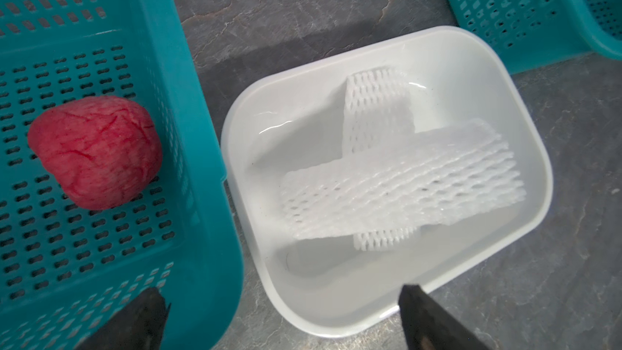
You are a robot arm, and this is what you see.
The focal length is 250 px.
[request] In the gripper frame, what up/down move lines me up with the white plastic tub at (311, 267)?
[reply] 8.6 centimetres down
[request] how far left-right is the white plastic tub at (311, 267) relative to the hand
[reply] 3.1 centimetres to the right
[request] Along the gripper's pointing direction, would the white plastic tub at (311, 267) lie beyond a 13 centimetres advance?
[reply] No
